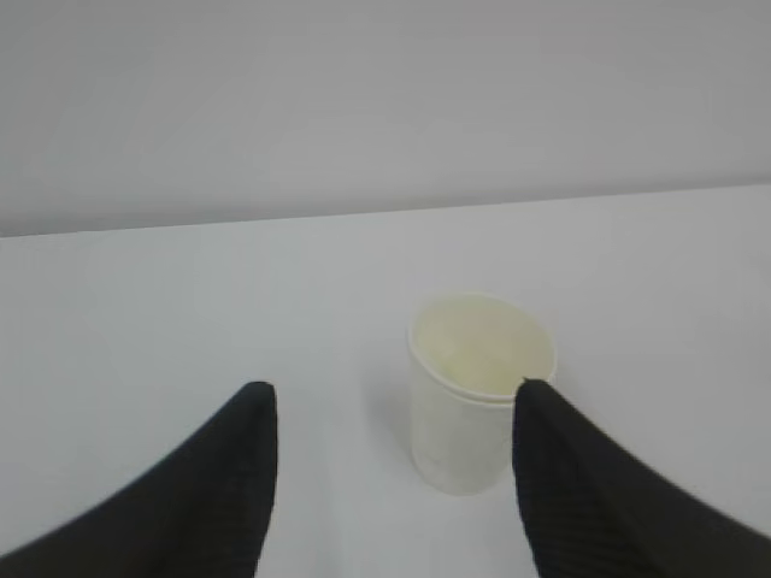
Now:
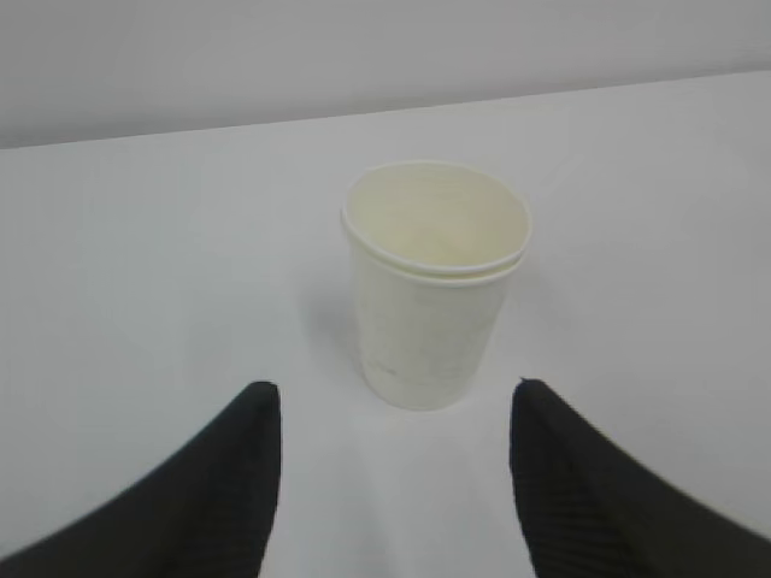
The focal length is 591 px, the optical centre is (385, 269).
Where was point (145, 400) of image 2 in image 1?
hidden
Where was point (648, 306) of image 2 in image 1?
[661, 415]
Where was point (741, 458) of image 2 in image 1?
hidden
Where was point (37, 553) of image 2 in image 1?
on the gripper
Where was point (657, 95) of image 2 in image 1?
[688, 204]
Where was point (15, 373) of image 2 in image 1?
[136, 434]
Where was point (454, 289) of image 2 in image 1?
[492, 411]
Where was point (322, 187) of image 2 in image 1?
[382, 279]
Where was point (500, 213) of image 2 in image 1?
[532, 344]
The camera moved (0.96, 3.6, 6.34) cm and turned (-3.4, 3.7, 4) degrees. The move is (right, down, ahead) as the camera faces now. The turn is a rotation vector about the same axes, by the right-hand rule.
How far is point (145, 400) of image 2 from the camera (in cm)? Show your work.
Same point in image 1: hidden, so can't triangulate
Depth by eye ≈ 25.7 cm
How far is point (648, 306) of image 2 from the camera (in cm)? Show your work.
Same point in image 1: (661, 415)
Lens distortion: small
With the camera's turn undone = (661, 415) rotated by (3.4, -3.7, -4) degrees = (621, 357)
Shift in y = 357 − 306 = 51 px
Pixels from centre = 357 − 269 = 88 px
Depth = (focal length × move down − pixels from centre × move ahead) / shift = (591 × 3.6 − 88 × 6.34) / 51 = (2127.6 − 557.92) / 51 = 1569.68 / 51 = 30.8 cm
